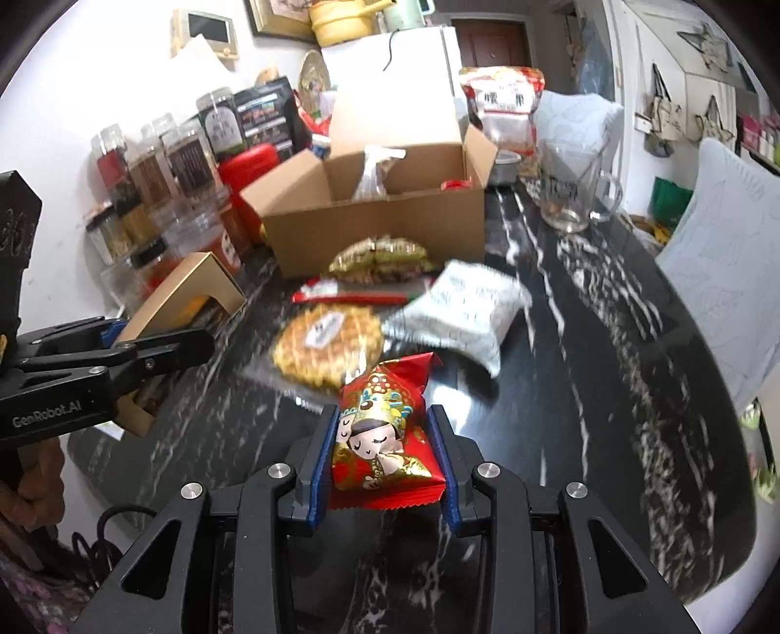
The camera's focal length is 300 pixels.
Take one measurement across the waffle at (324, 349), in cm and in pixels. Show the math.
Real size ≈ 8.9 cm
Edge pixels: (285, 378), (375, 312)
Apparent size = √((375 - 285)² + (378 - 312)²) = 112 px
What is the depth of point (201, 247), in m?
0.308
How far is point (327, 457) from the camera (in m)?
0.085
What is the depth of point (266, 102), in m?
0.387
